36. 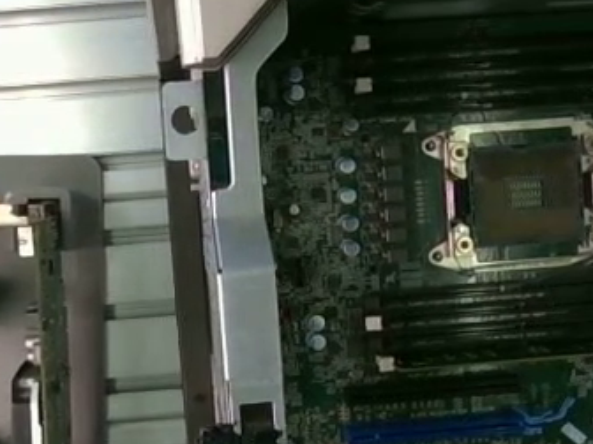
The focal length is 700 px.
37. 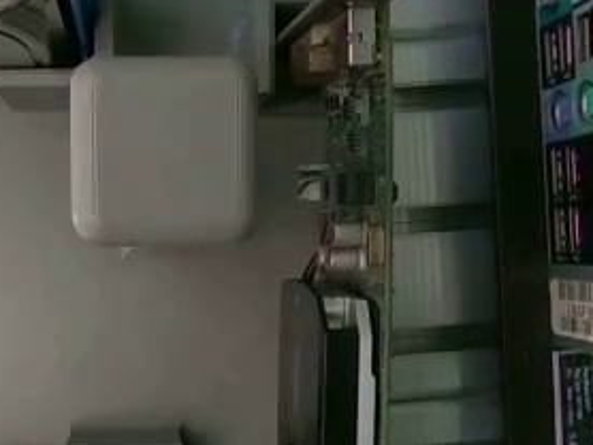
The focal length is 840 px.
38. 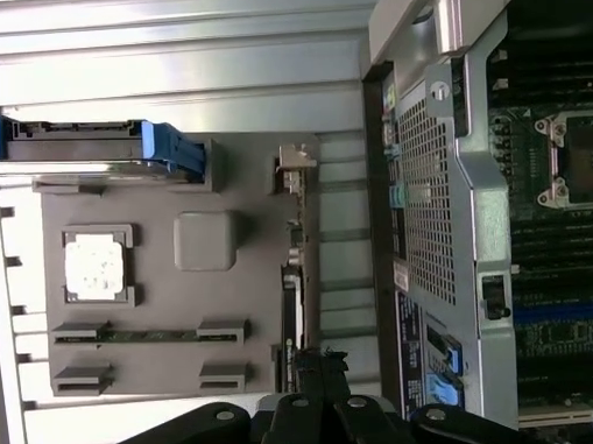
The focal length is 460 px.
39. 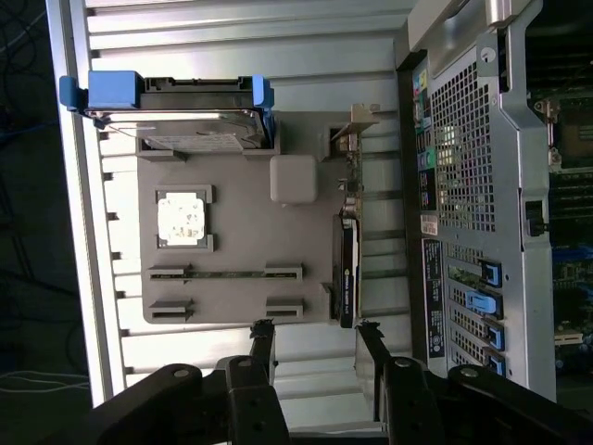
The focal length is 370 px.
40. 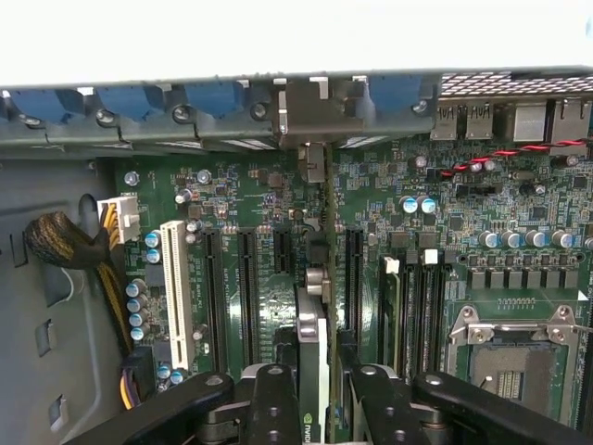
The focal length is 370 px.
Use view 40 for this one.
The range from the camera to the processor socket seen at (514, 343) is 8.4 in.
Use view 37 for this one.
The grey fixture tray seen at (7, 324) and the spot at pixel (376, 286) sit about 4.8 in from each other.
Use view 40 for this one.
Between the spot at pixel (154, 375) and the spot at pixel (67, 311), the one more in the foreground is the spot at pixel (67, 311).
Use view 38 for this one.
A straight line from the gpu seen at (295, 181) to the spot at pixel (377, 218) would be 3.8 in long.
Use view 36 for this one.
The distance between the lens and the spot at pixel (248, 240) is 8.2 in.
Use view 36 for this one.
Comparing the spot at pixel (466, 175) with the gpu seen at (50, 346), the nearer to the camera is the gpu seen at (50, 346).
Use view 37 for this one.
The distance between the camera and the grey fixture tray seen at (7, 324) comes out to 10.0 in.
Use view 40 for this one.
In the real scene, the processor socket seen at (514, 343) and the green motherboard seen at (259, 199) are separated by 6.8 in, point to point.
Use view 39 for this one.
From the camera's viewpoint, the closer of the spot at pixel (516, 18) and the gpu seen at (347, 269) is the spot at pixel (516, 18).
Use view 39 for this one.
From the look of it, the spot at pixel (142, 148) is 12.4 in from the camera.
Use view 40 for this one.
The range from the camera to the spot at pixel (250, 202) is 8.1 in.
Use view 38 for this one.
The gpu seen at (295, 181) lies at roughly 11.2 in from the camera.
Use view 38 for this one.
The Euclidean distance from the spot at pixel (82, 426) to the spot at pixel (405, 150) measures 13.3 in.
